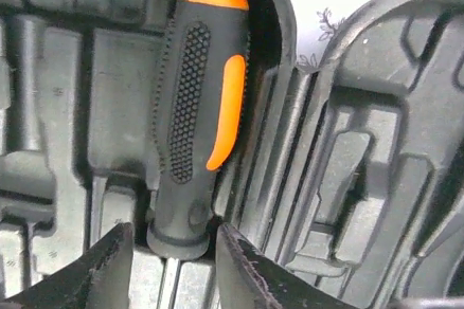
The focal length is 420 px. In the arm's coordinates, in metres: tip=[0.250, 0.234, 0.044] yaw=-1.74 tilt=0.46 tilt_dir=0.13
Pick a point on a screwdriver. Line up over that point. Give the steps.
Screwdriver: pixel (203, 64)
Where the gripper would land: (178, 216)
Gap right in the picture ≈ 0.009 m
Gap up in the picture ≈ 0.058 m
Picture right, in the arm's axes = (cos(yaw), sin(yaw)) = (cos(-1.74), sin(-1.74)) = (-0.168, -0.986)
Picture up, in the arm's axes = (-sin(yaw), cos(yaw)) = (0.986, -0.168)
Move = gap right × picture right + gap up × picture up = 0.009 × (-0.168, -0.986) + 0.058 × (0.986, -0.168) = (0.056, -0.019) m
Target = tip + move = (0.250, 0.234) + (0.056, -0.019) = (0.306, 0.215) m
Length of the move = √(0.056² + (-0.019)²) = 0.059 m
Lined up before moving (within 0.02 m)? 0.059 ≥ 0.02, so no
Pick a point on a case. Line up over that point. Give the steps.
Case: pixel (13, 33)
Where the gripper would land: (178, 216)
Gap right in the picture ≈ -0.058 m
Gap up in the picture ≈ 0.066 m
Picture right, in the arm's axes = (cos(yaw), sin(yaw)) = (cos(-1.74), sin(-1.74)) = (-0.168, -0.986)
Picture up, in the arm's axes = (-sin(yaw), cos(yaw)) = (0.986, -0.168)
Move = gap right × picture right + gap up × picture up = -0.058 × (-0.168, -0.986) + 0.066 × (0.986, -0.168) = (0.075, 0.046) m
Target = tip + move = (0.250, 0.234) + (0.075, 0.046) = (0.325, 0.280) m
Length of the move = √(0.075² + 0.046²) = 0.088 m
Lined up before moving (within 0.02 m)? 0.088 ≥ 0.02, so no
